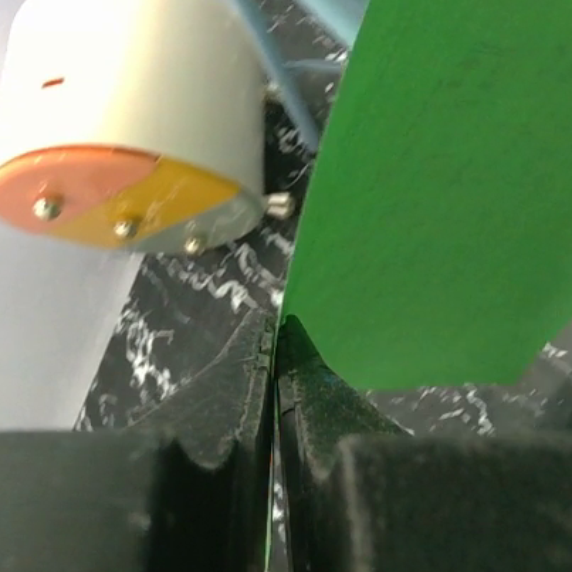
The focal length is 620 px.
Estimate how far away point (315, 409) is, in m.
0.08
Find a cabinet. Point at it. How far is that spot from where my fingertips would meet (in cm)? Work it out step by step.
Where the fingertips would meet: pixel (274, 317), depth ≈ 14.9 cm
Cabinet: pixel (118, 84), depth ≈ 46.1 cm
Ahead = object depth - fingertip depth = 46.1 - 14.9 = 31.2 cm
Right of the fingertips ≈ -12.2 cm
Down from the fingertips ≈ -13.8 cm
Straight-line distance = √(ahead² + right² + down²) = √(31.2² + (-12.2)² + (-13.8)²) = 36.2 cm
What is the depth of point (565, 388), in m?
0.39
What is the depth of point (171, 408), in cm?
8.5
